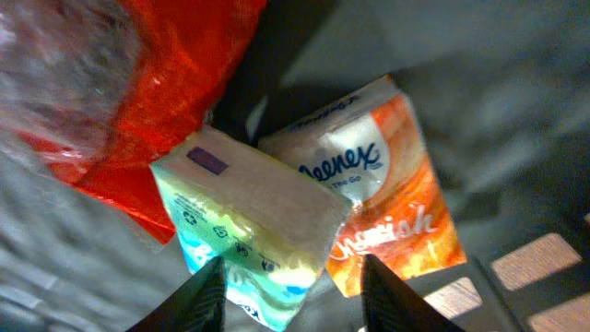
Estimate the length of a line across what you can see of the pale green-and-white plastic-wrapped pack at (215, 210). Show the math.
Physical size ≈ 5.1 cm
Endpoints: (154, 175), (320, 270)
Size in pixels = √((320 - 154)² + (270 - 175)²) = 191 px
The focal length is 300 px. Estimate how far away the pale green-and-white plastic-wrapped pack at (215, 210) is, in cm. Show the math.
Depth = focal length · physical size / size in pixels = 300 · 5.1 / 191 = 8.0 cm
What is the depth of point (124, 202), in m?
0.10
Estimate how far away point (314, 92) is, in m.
0.11
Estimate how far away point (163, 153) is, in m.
0.09
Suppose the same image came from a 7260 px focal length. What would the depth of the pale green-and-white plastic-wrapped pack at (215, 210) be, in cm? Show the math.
Depth = focal length · physical size / size in pixels = 7260 · 5.1 / 191 = 193.9 cm
